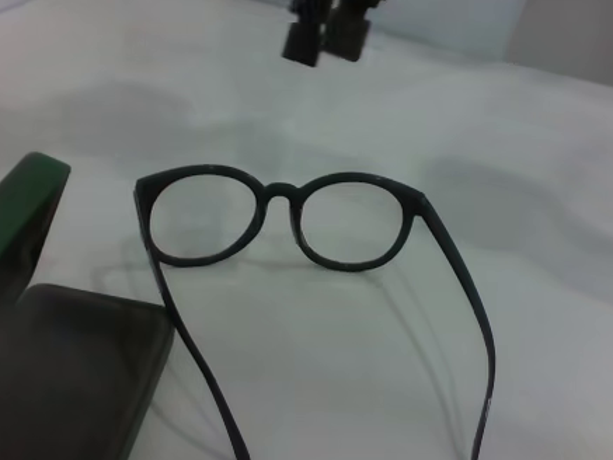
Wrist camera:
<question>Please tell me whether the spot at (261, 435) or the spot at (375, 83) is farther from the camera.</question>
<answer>The spot at (375, 83).</answer>
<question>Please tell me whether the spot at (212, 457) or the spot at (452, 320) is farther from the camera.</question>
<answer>The spot at (452, 320).</answer>
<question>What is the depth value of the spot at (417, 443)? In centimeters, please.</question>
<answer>34.0 cm.</answer>
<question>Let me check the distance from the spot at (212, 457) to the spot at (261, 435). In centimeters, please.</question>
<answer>2.4 cm.</answer>
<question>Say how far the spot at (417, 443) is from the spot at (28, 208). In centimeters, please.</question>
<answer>17.5 cm.</answer>
